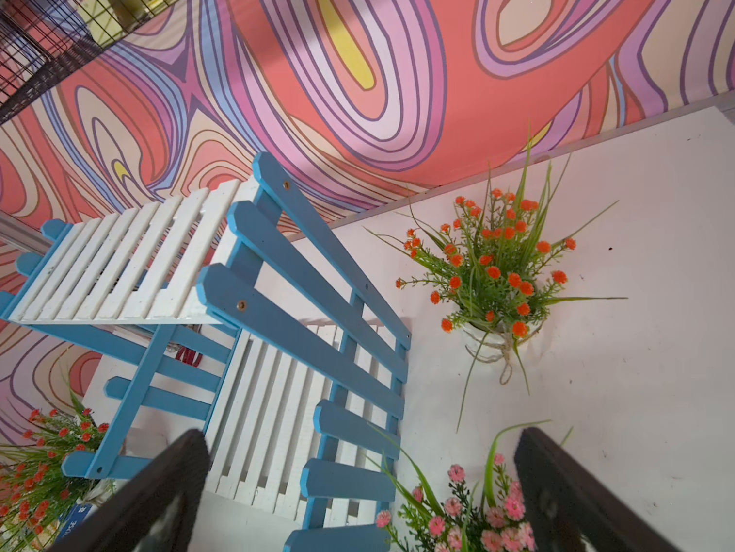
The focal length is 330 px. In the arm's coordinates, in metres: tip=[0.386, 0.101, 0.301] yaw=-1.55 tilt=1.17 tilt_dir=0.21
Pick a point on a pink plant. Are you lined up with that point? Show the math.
Pink plant: pixel (437, 524)
Where the gripper would land if lowered vertically: (464, 493)
Offset right in the picture: about -0.017 m
Offset up in the picture: about -0.015 m
Picture right, in the arm's axes = (cos(yaw), sin(yaw)) = (cos(-1.55), sin(-1.55)) = (0.021, -1.000)
Picture up, in the arm's axes = (-sin(yaw), cos(yaw)) = (1.000, 0.021)
Move = offset right * picture right + offset up * picture up = -0.017 * (0.021, -1.000) + (-0.015) * (1.000, 0.021) = (-0.015, 0.017) m
Target = tip + move = (0.386, 0.101) + (-0.015, 0.017) = (0.371, 0.118) m
Distance to move = sqrt((-0.015)^2 + 0.017^2) = 0.023 m
Lined up (within 0.02 m)? 0.023 >= 0.02, so no
